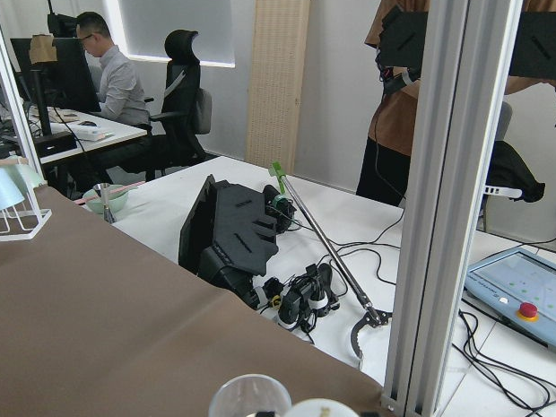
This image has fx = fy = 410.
- camera-to-spot at pixel (267, 282) distance (centimeters): 87.8
- the spot at pixel (67, 384) depth from viewpoint (centimeters): 58.6
- est. distance the spot at pixel (67, 384) to the spot at pixel (465, 219) (centimeters): 56.5
- depth of the spot at pixel (427, 131) (centimeters): 36.5
- straight-line distance the spot at pixel (8, 212) to the spot at pixel (303, 81) (centimeters): 205.6
